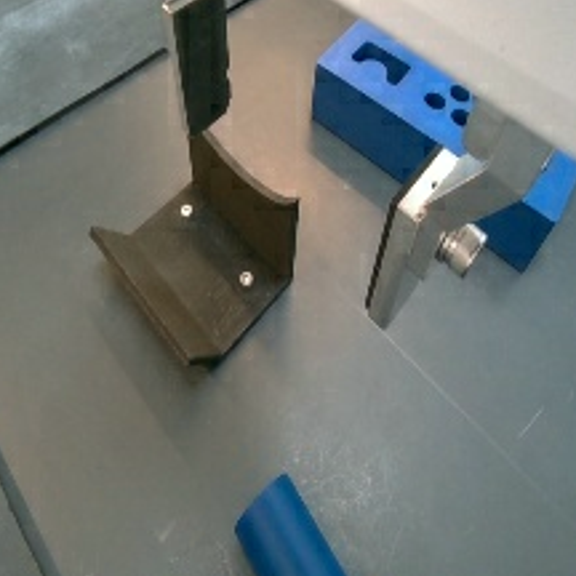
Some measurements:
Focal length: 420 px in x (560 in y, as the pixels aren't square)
The distance separating pixel 132,276 and the fixture @ 201,265 is roughly 59 millimeters.
The estimated distance from pixel 572,177 to pixel 185,241 is 318 millimeters.
The straight-line distance between pixel 86,65 and pixel 385,548 is 432 millimeters.
Relative to the camera, the fixture @ 201,265 sits at a depth of 338 millimeters.
In this image, the depth of pixel 385,548 is roughly 265 millimeters.
Pixel 86,65 appears at a camera distance of 420 millimeters.
The estimated depth of pixel 478,185 from the camera is 93 millimeters.
The camera sees pixel 9,308 at a depth of 318 millimeters.
